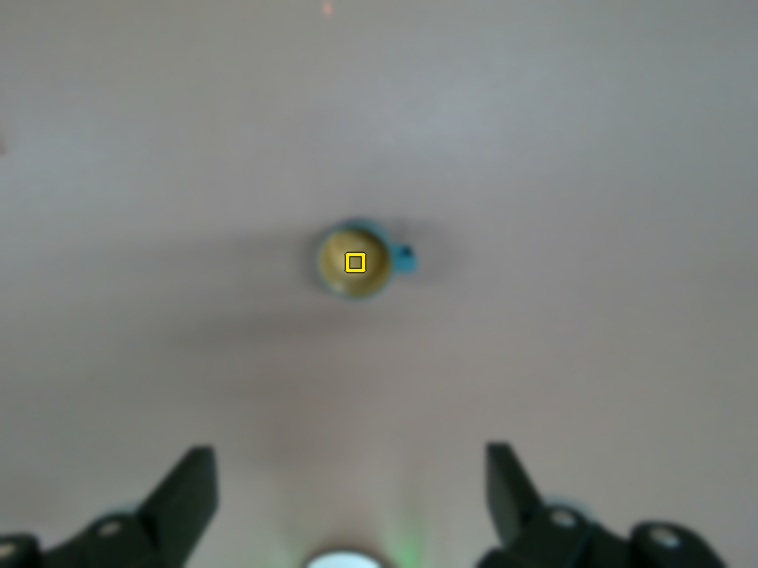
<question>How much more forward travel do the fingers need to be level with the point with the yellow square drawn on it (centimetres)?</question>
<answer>42.2 cm</answer>
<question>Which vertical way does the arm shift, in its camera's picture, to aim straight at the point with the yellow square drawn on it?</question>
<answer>up</answer>
